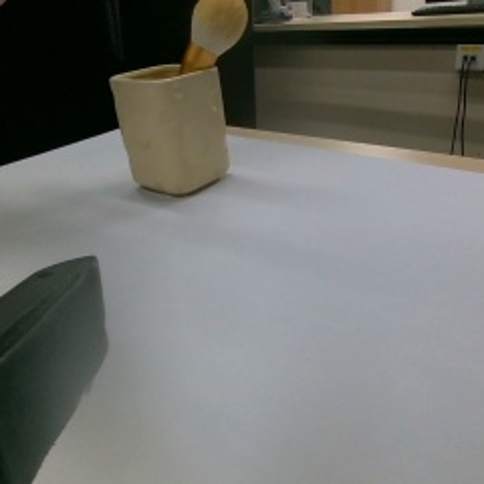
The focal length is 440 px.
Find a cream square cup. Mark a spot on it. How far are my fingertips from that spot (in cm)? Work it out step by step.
Where the fingertips would meet: pixel (312, 266), depth ≈ 11.2 cm
Cream square cup: pixel (170, 107), depth ≈ 37.7 cm
Ahead = object depth - fingertip depth = 37.7 - 11.2 = 26.5 cm
Right of the fingertips ≈ -10.1 cm
Down from the fingertips ≈ -12.1 cm
Distance = √(ahead² + right² + down²) = √(26.5² + (-10.1)² + (-12.1)²) = 30.8 cm
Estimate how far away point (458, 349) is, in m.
0.220
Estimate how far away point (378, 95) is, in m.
1.525
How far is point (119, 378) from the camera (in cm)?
22.1
